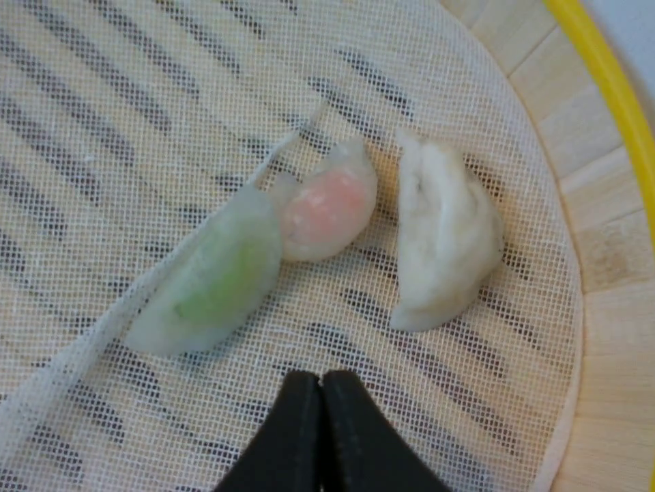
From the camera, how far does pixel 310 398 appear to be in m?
0.094

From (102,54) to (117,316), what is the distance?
77 mm

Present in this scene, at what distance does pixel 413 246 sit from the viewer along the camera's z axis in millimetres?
173

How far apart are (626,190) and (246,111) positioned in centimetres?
10.6

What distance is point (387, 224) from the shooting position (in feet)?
0.610

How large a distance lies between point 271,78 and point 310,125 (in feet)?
0.061

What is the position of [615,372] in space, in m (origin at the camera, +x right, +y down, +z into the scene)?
(0.079, 0.035, 0.176)

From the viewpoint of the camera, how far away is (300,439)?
0.269ft

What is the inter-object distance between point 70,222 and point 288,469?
0.123 metres

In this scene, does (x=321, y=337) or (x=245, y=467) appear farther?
(x=321, y=337)

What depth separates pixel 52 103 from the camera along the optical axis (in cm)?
17.5

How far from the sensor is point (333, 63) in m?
0.190

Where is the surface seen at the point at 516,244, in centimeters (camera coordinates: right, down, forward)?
(5.7, 0.0, 19.3)

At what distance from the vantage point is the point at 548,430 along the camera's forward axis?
186 mm

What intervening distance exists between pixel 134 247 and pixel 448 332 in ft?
0.312

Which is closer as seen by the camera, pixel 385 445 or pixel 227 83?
pixel 385 445

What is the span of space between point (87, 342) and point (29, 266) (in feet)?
0.088

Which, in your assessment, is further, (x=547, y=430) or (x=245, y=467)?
(x=547, y=430)

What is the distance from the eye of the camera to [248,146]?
0.597 ft

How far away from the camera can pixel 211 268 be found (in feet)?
0.538

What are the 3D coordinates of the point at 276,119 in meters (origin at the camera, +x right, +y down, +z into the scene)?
(-0.015, -0.038, 0.186)
